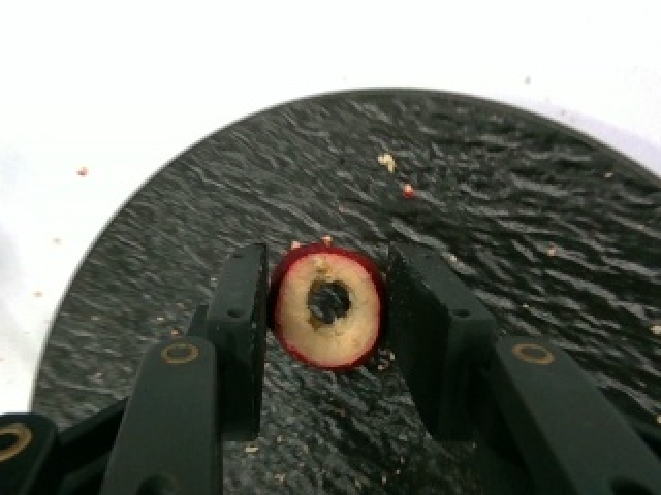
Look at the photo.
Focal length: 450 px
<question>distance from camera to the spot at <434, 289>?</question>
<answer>About 78 mm.</answer>
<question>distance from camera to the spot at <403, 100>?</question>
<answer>About 128 mm.</answer>
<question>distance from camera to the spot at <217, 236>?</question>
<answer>About 144 mm.</answer>
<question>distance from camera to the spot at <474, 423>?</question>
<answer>About 72 mm.</answer>
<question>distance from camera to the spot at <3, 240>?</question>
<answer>About 190 mm.</answer>
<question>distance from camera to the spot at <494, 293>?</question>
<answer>About 122 mm.</answer>
